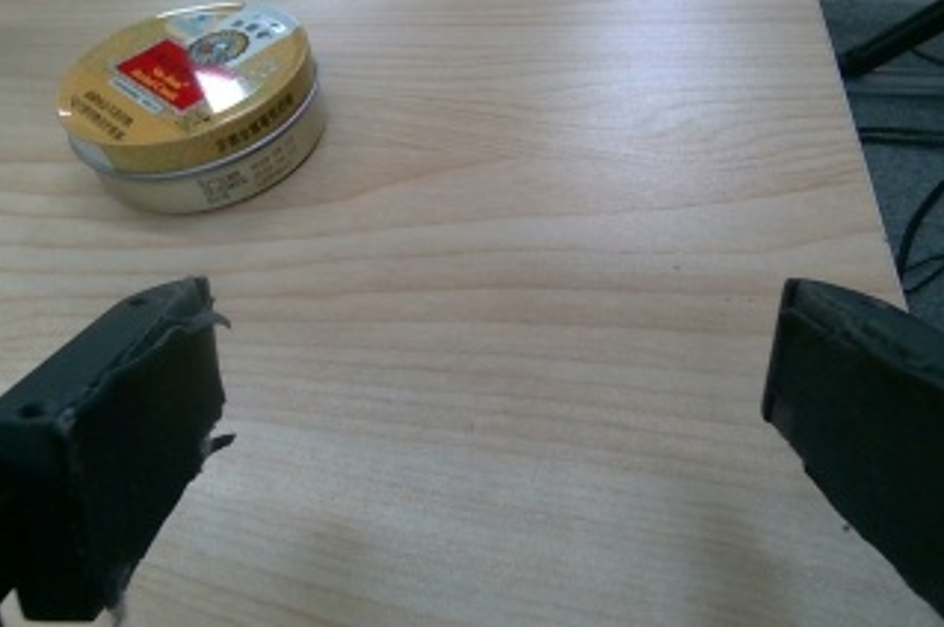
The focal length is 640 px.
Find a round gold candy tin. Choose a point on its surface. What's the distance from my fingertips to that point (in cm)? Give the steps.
Where the fingertips would meet: at (490, 321), depth: about 11.2 cm
Round gold candy tin: at (190, 107), depth: about 16.2 cm
Forward = object depth - fingertip depth = 16.2 - 11.2 = 5.0 cm
Right of the fingertips: about -7.2 cm
Down from the fingertips: about -5.0 cm
Straight-line distance = sqrt(forward^2 + right^2 + down^2) = sqrt(5.0^2 + (-7.2)^2 + (-5.0)^2) = 10.1 cm
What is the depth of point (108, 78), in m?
0.176
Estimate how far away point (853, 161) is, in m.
0.161
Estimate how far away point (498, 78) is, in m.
0.199
